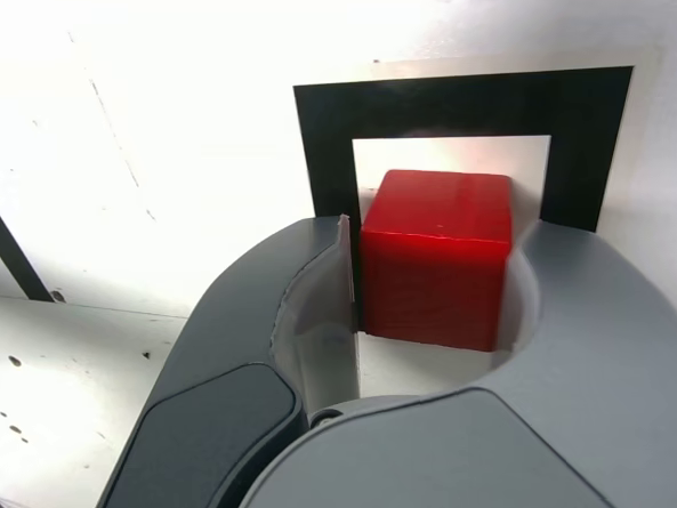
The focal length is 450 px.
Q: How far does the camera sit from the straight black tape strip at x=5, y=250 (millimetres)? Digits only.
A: 240
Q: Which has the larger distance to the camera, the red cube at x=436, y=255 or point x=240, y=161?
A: point x=240, y=161
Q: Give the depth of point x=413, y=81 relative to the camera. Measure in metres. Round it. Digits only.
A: 0.13
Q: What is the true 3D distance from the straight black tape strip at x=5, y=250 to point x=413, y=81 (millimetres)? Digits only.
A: 234
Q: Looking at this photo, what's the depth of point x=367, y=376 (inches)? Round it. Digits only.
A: 9
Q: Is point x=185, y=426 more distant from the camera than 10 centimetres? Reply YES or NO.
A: NO
